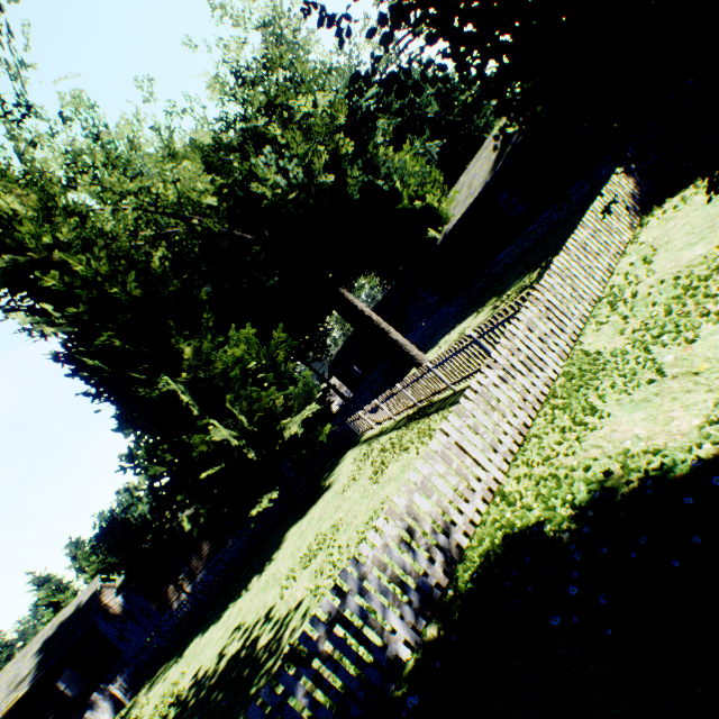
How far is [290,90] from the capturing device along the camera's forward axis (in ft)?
74.0

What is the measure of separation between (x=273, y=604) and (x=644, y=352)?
11.3 m

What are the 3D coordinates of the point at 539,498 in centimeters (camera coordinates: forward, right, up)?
(459, 230, -177)

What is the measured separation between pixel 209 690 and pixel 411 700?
8897 mm

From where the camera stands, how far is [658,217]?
8672mm

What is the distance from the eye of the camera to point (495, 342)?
9.36 metres

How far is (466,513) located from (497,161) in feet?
64.0

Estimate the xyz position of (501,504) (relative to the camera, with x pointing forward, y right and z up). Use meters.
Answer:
(5.18, 2.05, -2.09)

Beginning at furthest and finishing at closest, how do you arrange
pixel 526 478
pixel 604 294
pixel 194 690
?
pixel 194 690 → pixel 604 294 → pixel 526 478

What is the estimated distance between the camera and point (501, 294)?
18.2 meters

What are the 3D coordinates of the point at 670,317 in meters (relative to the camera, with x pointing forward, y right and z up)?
(5.20, 4.49, 0.61)

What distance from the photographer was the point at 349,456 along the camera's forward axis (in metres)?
19.1

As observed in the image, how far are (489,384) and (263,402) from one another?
37.7 feet

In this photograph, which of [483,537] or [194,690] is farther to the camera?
[194,690]

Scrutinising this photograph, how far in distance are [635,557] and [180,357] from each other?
18620mm

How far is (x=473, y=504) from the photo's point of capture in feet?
17.5

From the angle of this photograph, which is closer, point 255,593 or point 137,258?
point 255,593

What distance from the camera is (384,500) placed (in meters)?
9.49

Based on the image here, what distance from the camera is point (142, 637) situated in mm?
25984

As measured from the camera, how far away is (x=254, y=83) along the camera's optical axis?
2000 centimetres

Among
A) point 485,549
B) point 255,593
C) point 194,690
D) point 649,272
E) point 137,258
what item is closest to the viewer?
point 485,549

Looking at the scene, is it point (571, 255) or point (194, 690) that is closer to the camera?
point (571, 255)

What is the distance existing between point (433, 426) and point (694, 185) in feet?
28.0
